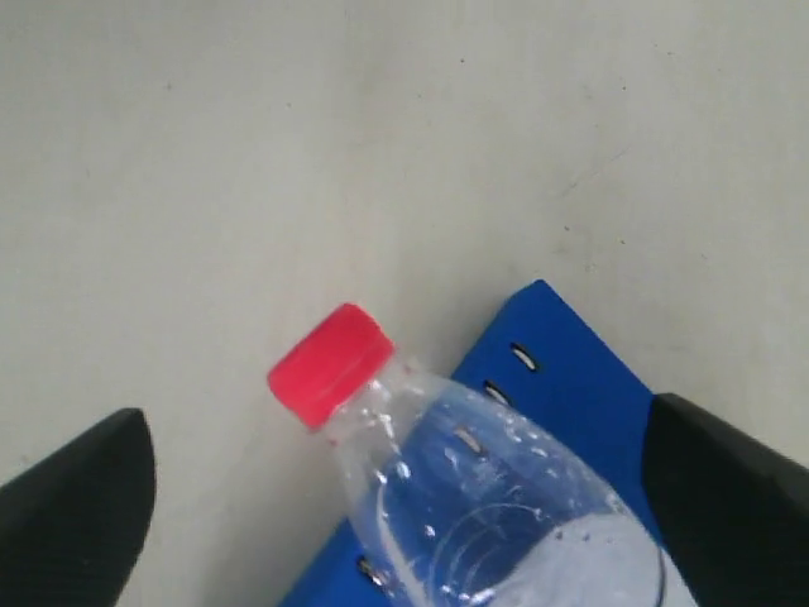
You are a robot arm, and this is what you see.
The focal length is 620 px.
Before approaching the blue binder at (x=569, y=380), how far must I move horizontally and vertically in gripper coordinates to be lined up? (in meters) 0.064 right, 0.046 down
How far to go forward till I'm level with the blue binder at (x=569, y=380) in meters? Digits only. 0.103
